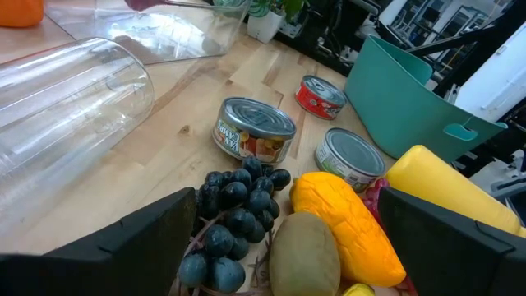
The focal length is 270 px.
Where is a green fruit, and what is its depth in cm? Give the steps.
Location: (304, 250)
Edge pixels: (270, 254), (337, 254)
Size in pixels = 337 - 270 = 67 px
Actual size ≈ 4.6 cm
Depth = focal length * actual size / size in pixels = 270 * 4.6 / 67 = 18.5 cm
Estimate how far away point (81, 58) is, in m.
0.188
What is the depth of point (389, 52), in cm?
58.5
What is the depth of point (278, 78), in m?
0.486
